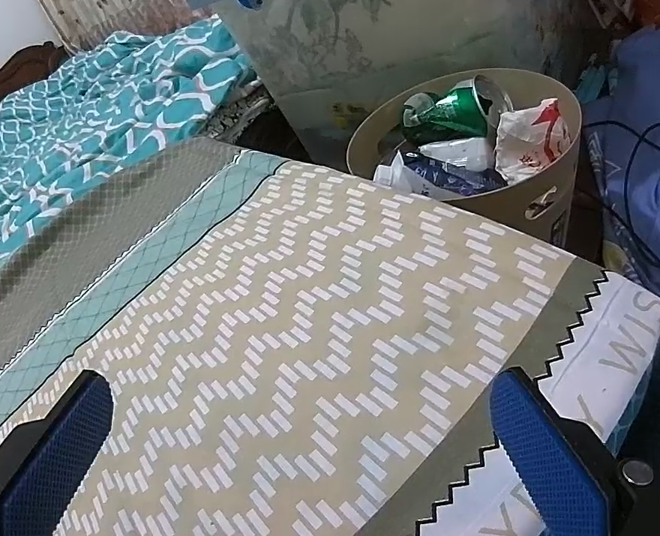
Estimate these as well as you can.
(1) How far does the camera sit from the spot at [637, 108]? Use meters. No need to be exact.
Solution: 0.53 meters
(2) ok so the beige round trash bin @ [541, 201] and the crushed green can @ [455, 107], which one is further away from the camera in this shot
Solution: the crushed green can
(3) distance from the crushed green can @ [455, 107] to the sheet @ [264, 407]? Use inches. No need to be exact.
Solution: 12 inches
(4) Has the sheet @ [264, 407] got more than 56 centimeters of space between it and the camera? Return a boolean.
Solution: false
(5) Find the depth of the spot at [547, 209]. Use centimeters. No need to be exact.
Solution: 33 centimeters
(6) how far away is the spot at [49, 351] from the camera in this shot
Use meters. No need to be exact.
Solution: 0.36 meters
